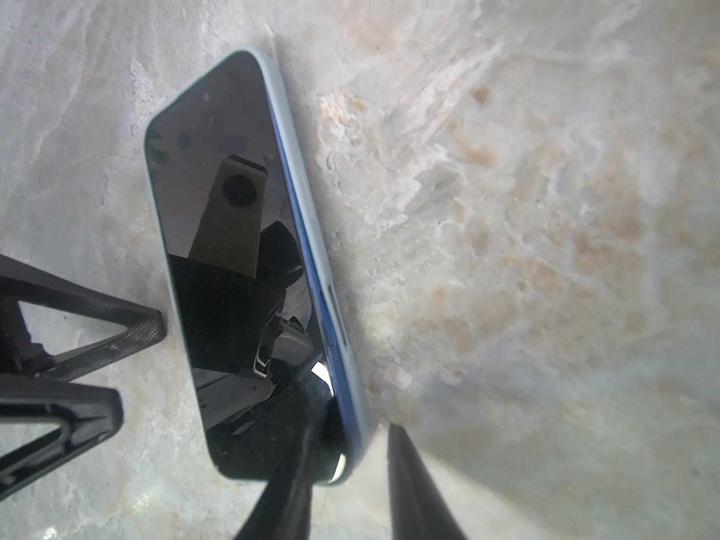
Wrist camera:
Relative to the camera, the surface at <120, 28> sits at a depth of fifteen centimetres.
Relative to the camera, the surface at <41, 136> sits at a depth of eighteen centimetres.
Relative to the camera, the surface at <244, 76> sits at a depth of eleven centimetres.
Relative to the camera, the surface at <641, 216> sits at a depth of eight centimetres.
